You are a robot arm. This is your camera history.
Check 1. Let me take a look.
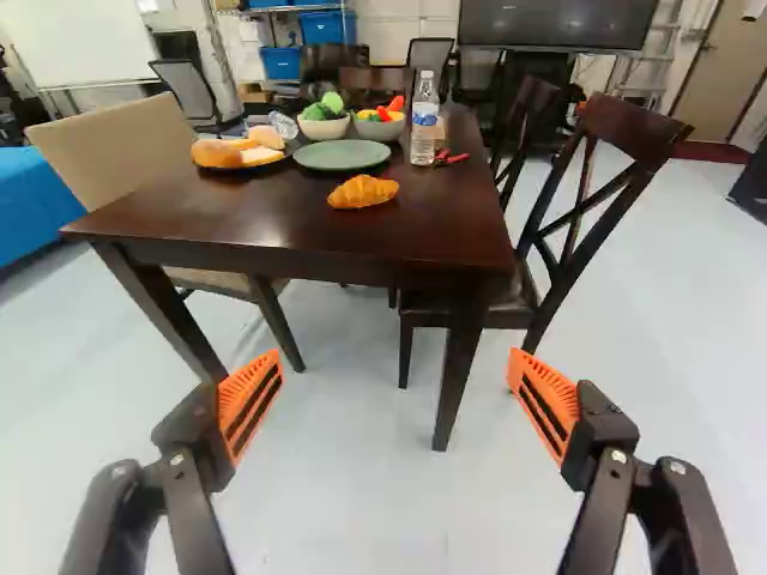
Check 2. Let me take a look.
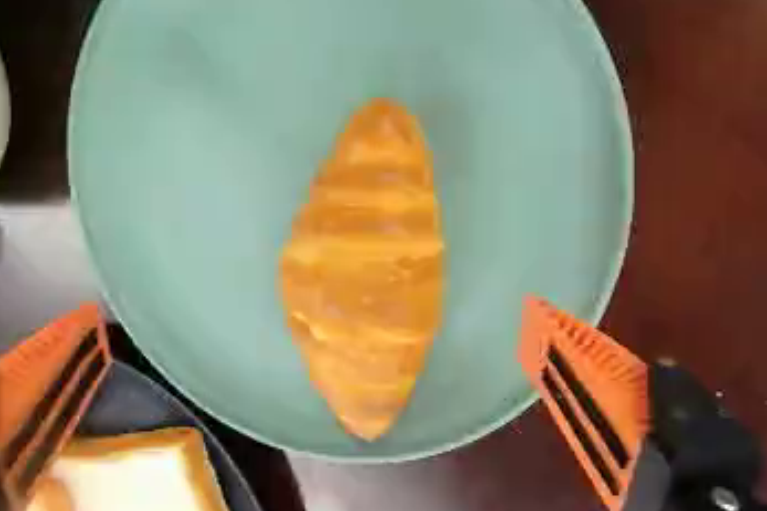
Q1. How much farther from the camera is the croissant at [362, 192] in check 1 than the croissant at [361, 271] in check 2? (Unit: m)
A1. 0.329 m

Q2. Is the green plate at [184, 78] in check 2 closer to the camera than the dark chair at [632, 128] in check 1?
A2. yes

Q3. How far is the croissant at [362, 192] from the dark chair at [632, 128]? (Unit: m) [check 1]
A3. approximately 0.520 m

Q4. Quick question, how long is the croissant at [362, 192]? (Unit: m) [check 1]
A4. approximately 0.125 m

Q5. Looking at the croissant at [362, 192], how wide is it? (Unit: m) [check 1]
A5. approximately 0.062 m

